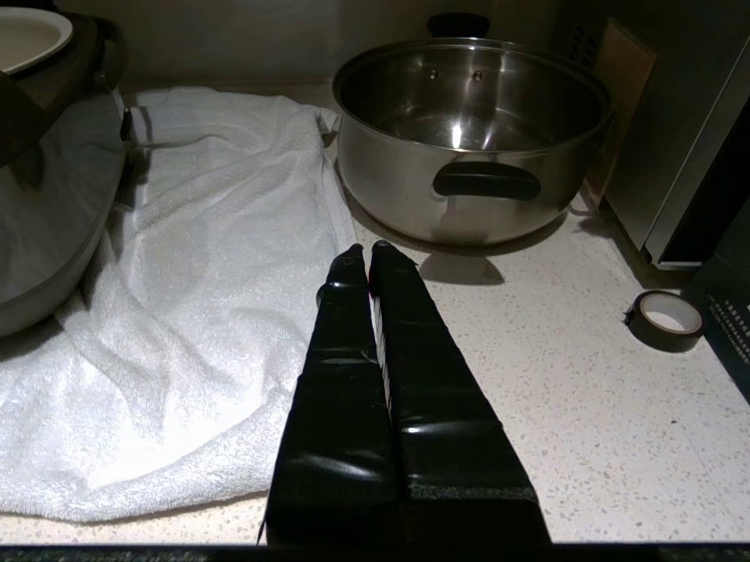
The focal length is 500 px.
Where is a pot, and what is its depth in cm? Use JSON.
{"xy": [475, 122], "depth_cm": 56.5}
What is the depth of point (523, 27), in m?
0.620
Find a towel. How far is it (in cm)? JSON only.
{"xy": [100, 418], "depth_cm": 34.0}
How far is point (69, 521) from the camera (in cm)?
30.2
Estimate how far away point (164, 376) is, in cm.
36.4
